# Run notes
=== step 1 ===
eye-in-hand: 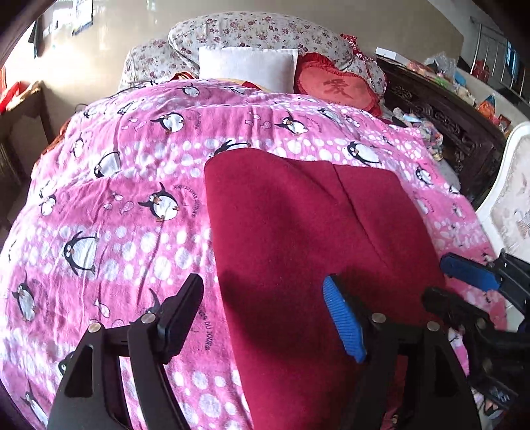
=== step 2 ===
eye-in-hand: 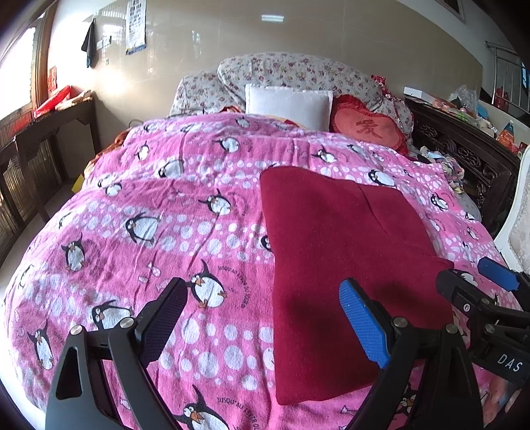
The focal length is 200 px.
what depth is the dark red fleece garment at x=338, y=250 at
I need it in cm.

17 cm

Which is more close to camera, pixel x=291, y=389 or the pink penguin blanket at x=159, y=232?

Pixel x=291, y=389

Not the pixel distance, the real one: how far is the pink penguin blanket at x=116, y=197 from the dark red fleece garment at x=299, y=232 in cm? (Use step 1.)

22 cm

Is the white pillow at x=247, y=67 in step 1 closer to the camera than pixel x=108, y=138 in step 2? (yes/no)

Yes

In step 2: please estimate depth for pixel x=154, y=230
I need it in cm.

24 cm

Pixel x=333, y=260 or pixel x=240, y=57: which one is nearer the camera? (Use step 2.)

Pixel x=333, y=260

